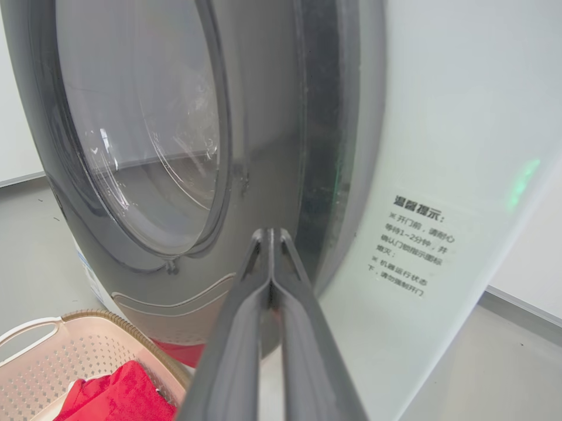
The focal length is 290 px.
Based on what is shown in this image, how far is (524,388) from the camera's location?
1.607 feet

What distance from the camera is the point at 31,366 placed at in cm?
32.0

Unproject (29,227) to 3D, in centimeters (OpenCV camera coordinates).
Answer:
(-71.8, 4.7, 75.4)

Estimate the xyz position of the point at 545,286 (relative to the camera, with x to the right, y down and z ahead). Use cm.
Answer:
(52.7, 15.2, 58.0)

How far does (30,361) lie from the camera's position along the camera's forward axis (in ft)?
1.045

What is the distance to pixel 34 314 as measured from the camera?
0.504m

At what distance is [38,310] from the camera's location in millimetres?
515

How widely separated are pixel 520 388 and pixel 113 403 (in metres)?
0.643

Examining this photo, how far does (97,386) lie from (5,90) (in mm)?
910

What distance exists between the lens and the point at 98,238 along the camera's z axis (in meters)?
0.320

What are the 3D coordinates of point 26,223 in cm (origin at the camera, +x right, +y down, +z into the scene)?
(-74.8, 3.4, 77.4)

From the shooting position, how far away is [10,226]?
29.49 inches

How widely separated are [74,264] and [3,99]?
0.557 meters

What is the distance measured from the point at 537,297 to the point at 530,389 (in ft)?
0.637

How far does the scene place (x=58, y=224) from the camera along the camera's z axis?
0.779 m

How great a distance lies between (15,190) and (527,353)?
1.531m

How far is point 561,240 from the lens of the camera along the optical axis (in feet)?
1.776
